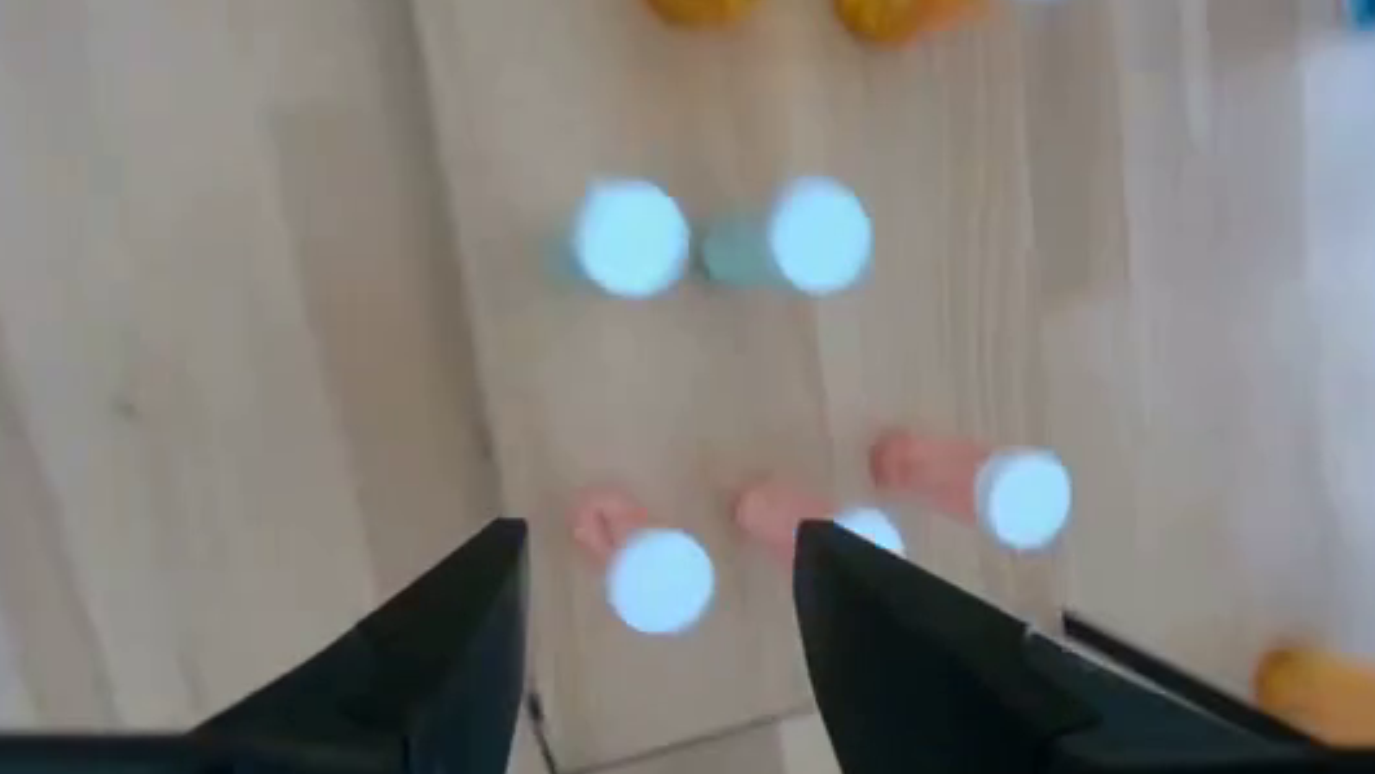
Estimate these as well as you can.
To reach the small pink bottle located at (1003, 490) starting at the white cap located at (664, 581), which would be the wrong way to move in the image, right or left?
left

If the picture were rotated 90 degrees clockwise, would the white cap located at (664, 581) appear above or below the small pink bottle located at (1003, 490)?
above

